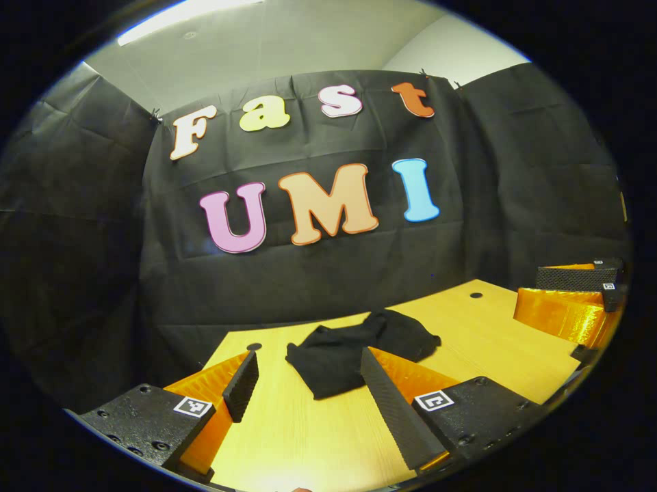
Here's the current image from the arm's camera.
**Guess how far the black garment near column 356, row 348 is from the lens.**
0.490 m

**Of the point at column 333, row 369 and the point at column 469, row 145, which is a longer way from the camera?**
The point at column 469, row 145

**Give me the direct distance from the point at column 216, row 340 to the point at column 185, row 242.**
0.508 m

**distance the black garment near column 356, row 348 and the point at column 462, row 298**
0.442 m

